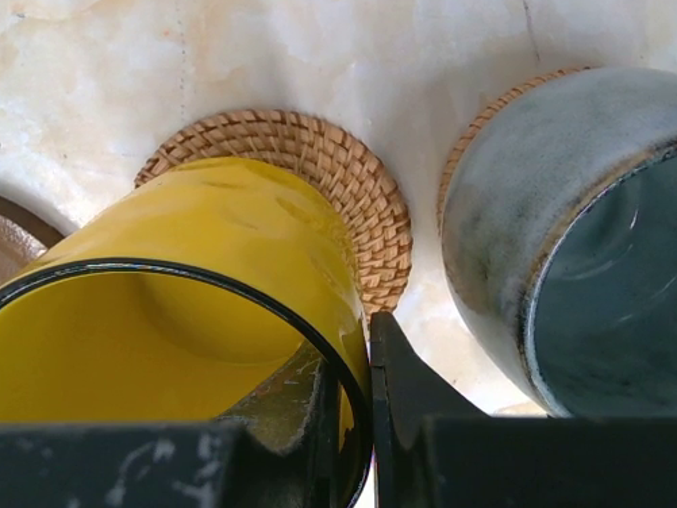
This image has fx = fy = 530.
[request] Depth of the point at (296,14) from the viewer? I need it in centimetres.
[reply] 17.6
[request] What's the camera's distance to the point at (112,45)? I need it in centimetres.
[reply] 18.1
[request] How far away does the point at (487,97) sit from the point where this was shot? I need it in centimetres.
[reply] 18.5
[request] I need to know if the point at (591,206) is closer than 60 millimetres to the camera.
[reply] No
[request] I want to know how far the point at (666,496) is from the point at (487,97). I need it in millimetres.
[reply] 173
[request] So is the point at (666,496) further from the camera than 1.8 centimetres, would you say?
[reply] Yes
